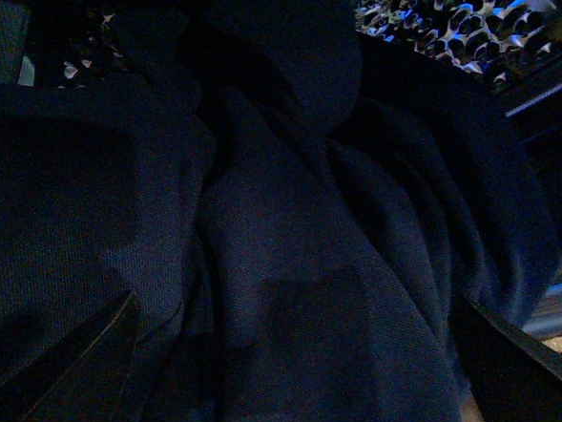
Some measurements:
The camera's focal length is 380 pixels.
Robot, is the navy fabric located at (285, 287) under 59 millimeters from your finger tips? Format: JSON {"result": true}
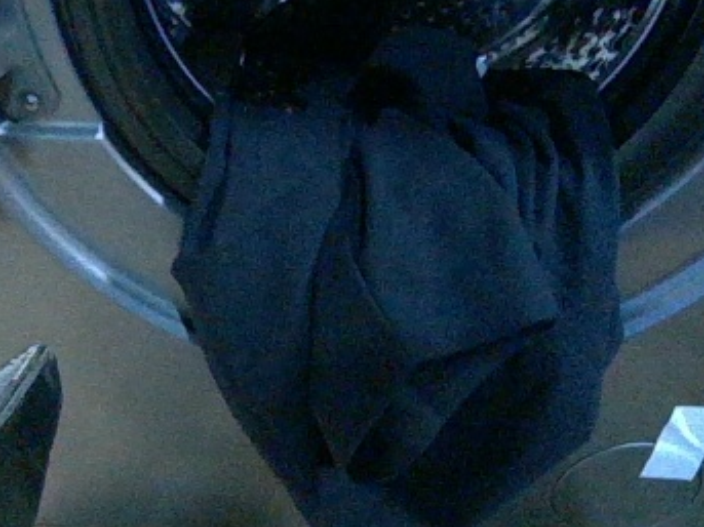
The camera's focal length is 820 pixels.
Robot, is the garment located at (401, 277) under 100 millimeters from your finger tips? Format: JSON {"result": false}
